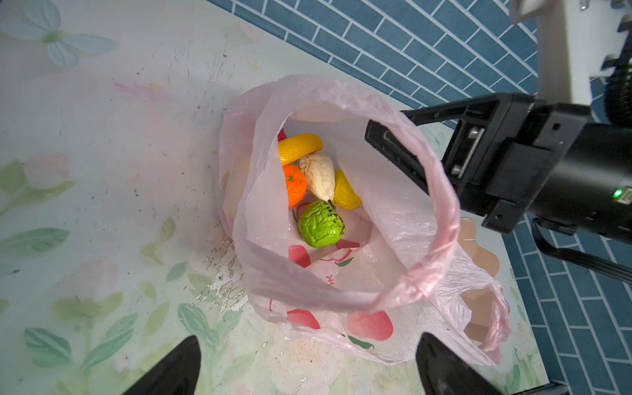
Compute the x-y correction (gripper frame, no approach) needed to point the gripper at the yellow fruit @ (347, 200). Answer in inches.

Right: 2.6 in, then down: 1.8 in.

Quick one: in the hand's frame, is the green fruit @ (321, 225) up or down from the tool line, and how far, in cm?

Down: 6.5 cm.

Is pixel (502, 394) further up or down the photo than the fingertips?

Down.

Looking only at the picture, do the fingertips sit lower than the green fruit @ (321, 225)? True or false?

True.

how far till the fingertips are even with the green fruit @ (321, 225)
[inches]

About 8.4 in.

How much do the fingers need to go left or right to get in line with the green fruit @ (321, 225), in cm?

Right: 2.2 cm.

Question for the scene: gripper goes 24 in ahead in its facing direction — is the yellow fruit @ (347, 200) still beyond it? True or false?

False.

